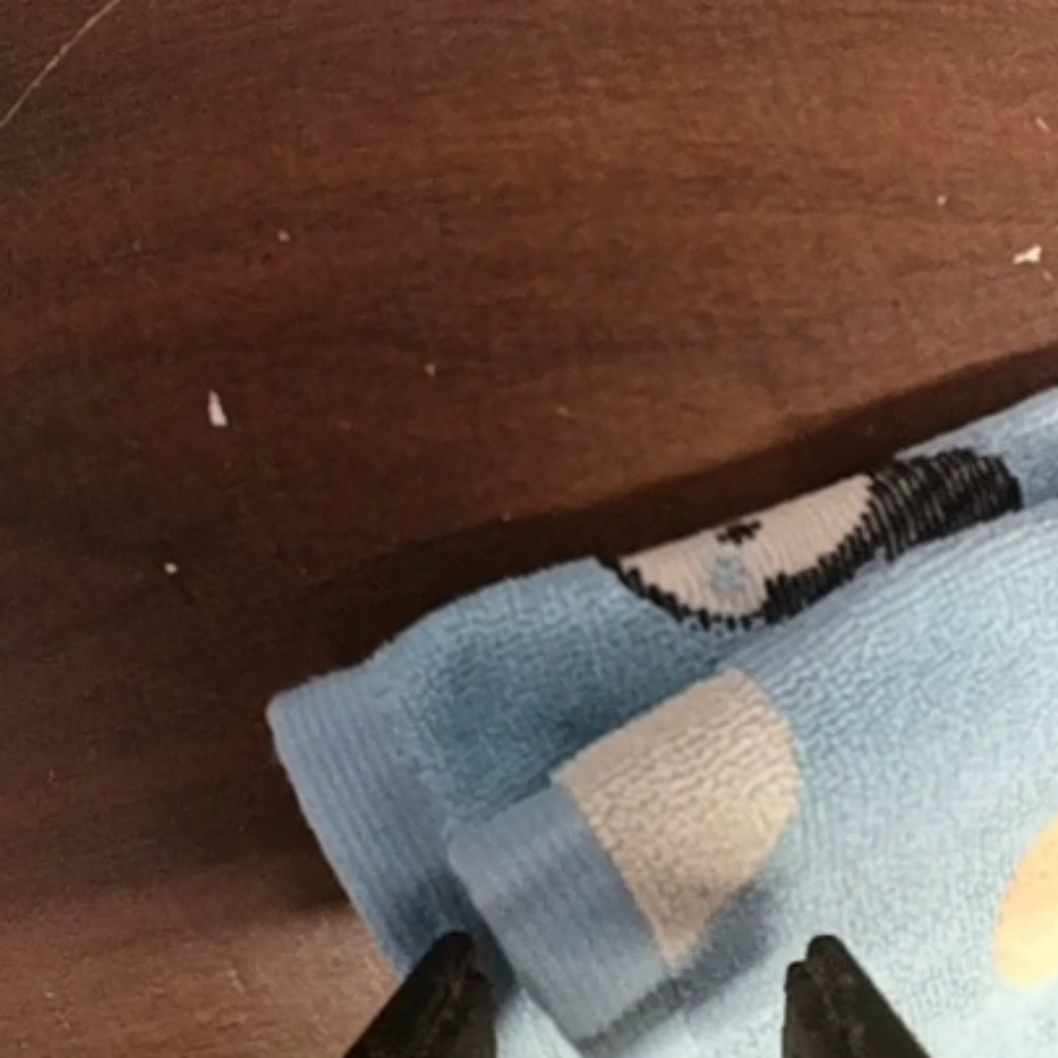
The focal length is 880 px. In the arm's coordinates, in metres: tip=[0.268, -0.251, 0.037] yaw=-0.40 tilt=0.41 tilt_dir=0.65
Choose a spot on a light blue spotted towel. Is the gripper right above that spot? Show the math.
Light blue spotted towel: pixel (1051, 711)
Going straight down, the gripper lands at: (637, 977)
Gap right in the picture: about 0.058 m
Gap up in the picture: about 0.027 m
Picture right, in the arm's axes = (cos(yaw), sin(yaw)) = (cos(-0.40), sin(-0.40)) = (0.921, -0.389)
Picture up, in the arm's axes = (-sin(yaw), cos(yaw)) = (0.389, 0.921)
Move = gap right * picture right + gap up * picture up = 0.058 * (0.921, -0.389) + 0.027 * (0.389, 0.921) = (0.064, 0.002) m
New position = tip + move = (0.268, -0.251) + (0.064, 0.002) = (0.332, -0.249) m
Distance to move = sqrt(0.064^2 + 0.002^2) = 0.064 m
Lined up (within 0.02 m)? 0.064 >= 0.02, so no
